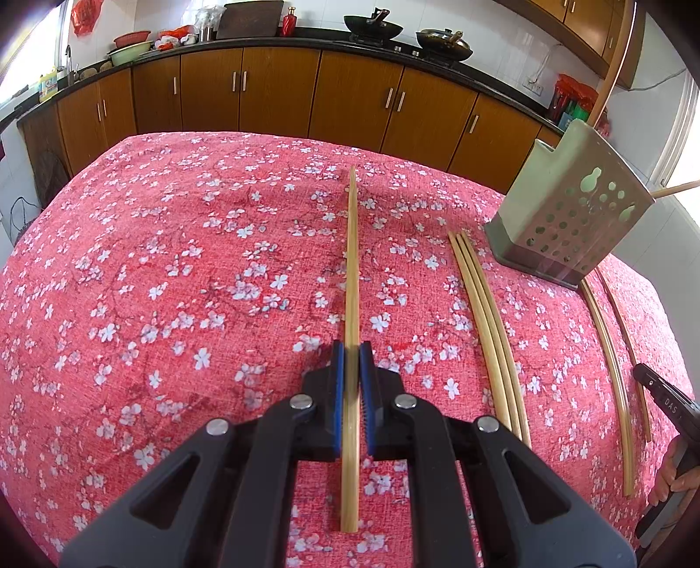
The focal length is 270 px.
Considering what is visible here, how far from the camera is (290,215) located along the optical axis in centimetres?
17.9

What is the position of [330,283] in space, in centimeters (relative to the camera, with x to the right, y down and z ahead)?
(-1.0, -0.1, 14.9)

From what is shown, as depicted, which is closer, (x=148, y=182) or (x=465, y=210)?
(x=148, y=182)

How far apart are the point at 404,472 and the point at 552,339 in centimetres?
15.0

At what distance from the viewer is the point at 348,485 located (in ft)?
0.279

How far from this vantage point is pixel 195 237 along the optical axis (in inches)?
5.88

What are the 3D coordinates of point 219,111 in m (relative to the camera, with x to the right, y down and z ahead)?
(-0.649, -0.879, 1.035)

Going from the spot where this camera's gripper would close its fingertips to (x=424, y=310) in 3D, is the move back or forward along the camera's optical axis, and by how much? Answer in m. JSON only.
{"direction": "forward", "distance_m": 0.020}

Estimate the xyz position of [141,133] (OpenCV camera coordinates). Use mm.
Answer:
(-1250, -924, 1063)

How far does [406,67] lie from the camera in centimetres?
86.2

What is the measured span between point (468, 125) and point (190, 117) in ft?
4.677

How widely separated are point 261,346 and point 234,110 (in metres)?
1.385

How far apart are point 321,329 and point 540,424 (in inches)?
5.63

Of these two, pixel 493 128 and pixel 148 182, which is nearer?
pixel 148 182

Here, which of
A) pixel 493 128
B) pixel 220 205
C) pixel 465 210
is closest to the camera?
pixel 220 205

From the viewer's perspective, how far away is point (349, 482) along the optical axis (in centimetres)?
8.6

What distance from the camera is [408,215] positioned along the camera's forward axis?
20.7 cm

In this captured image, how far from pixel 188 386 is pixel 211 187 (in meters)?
0.154

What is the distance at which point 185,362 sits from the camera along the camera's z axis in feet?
0.338

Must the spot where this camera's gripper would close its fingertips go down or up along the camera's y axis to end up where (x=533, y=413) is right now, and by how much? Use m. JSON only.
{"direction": "down", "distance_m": 0.041}

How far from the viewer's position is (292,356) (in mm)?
118

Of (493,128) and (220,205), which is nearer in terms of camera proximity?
(220,205)

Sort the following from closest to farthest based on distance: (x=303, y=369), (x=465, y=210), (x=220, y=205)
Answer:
1. (x=303, y=369)
2. (x=220, y=205)
3. (x=465, y=210)

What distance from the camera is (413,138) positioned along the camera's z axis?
1.139 m

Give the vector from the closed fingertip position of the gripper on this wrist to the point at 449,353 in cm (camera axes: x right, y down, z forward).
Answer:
(5.5, 0.2, 0.6)

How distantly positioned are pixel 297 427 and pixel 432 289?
0.400 ft

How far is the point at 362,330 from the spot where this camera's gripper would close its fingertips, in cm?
1.5
